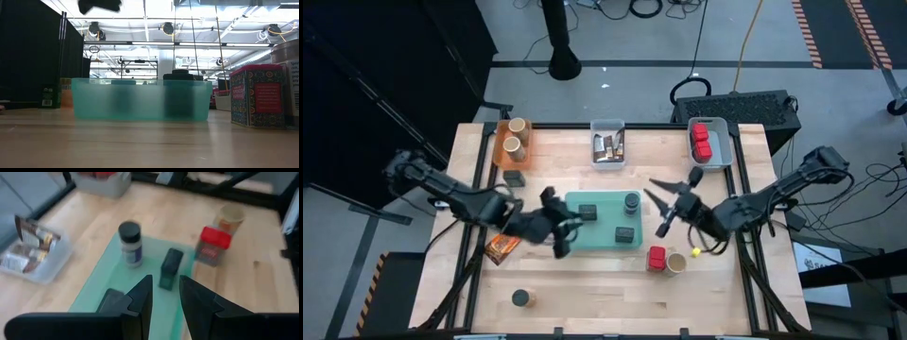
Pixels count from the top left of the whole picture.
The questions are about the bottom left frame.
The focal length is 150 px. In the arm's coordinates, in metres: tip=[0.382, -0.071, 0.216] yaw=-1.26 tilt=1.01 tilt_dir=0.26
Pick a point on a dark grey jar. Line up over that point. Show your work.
Dark grey jar: at (130, 242)
Going straight down, the gripper lands at: (148, 339)
Error right in the image ≈ -0.042 m
Error up in the image ≈ 0.153 m
Image right, in the arm's axes = (cos(yaw), sin(yaw)) = (cos(-1.26), sin(-1.26)) = (0.306, -0.952)
Image up, in the arm's axes = (-sin(yaw), cos(yaw)) = (0.952, 0.306)
Move = error right · image right + error up · image up = -0.042 · (0.306, -0.952) + 0.153 · (0.952, 0.306) = (0.133, 0.087) m
Target = tip + move = (0.382, -0.071) + (0.133, 0.087) = (0.515, 0.016) m
Length of the move = √(0.133² + 0.087²) = 0.159 m
Already lined up (within 0.02 m)? 0.159 ≥ 0.02, so no
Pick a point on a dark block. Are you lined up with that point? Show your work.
Dark block: at (170, 267)
Going straight down, the gripper lands at: (148, 339)
Error right in the image ≈ 0.036 m
Error up in the image ≈ 0.106 m
Image right, in the arm's axes = (cos(yaw), sin(yaw)) = (cos(-1.26), sin(-1.26)) = (0.306, -0.952)
Image up, in the arm's axes = (-sin(yaw), cos(yaw)) = (0.952, 0.306)
Move = error right · image right + error up · image up = 0.036 · (0.306, -0.952) + 0.106 · (0.952, 0.306) = (0.112, -0.002) m
Target = tip + move = (0.382, -0.071) + (0.112, -0.002) = (0.494, -0.073) m
Length of the move = √(0.112² + (-0.002)²) = 0.112 m
Lined up (within 0.02 m)? 0.112 ≥ 0.02, so no
